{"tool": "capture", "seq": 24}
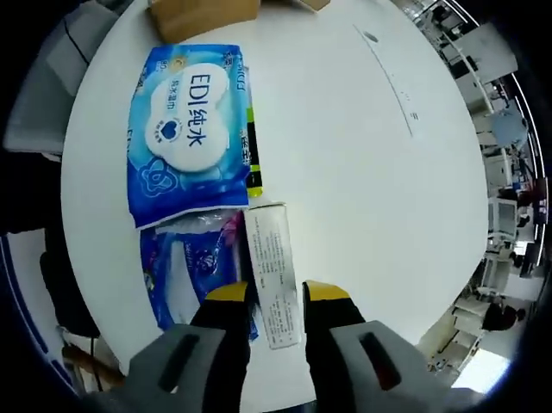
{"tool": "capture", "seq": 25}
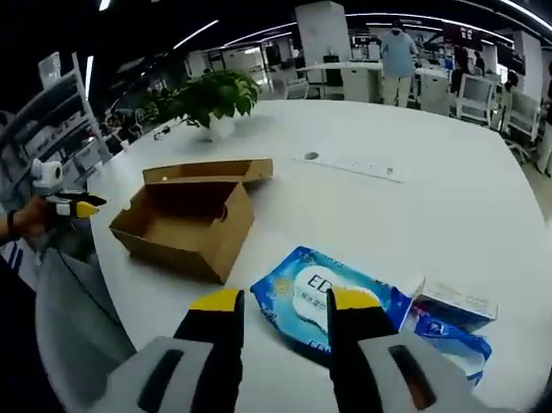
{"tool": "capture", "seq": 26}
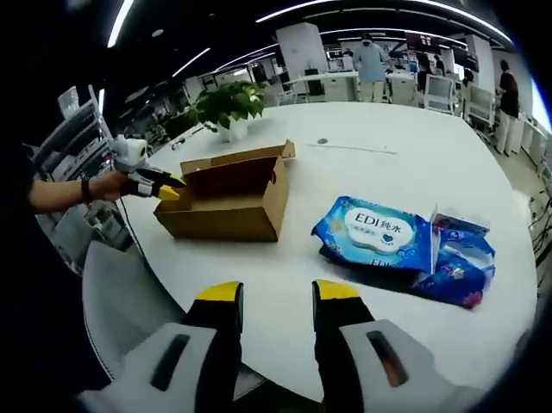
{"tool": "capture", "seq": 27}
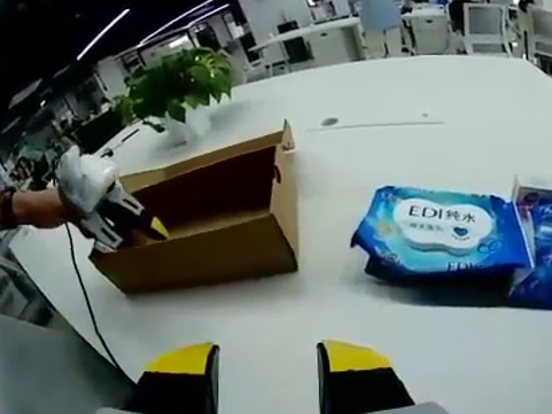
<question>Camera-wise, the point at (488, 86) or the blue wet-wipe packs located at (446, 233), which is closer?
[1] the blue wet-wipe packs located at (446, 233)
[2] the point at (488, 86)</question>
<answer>[1] the blue wet-wipe packs located at (446, 233)</answer>
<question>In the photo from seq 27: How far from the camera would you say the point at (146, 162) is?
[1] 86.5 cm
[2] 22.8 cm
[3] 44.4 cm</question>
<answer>[1] 86.5 cm</answer>
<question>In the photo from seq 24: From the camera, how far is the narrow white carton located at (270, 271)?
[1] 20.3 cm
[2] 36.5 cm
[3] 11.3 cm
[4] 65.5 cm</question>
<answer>[3] 11.3 cm</answer>
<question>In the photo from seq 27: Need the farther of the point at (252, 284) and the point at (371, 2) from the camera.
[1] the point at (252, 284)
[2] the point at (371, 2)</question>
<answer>[2] the point at (371, 2)</answer>
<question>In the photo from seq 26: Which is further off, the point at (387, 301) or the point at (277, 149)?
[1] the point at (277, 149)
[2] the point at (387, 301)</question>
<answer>[1] the point at (277, 149)</answer>
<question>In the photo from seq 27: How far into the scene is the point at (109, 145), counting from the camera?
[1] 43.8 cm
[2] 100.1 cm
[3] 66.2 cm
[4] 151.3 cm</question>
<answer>[4] 151.3 cm</answer>
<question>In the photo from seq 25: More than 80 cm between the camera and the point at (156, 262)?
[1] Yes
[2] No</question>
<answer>[2] No</answer>
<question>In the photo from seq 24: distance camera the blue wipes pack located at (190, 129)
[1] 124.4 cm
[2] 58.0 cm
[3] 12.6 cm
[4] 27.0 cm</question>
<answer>[3] 12.6 cm</answer>
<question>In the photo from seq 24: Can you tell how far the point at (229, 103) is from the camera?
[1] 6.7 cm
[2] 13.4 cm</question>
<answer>[2] 13.4 cm</answer>
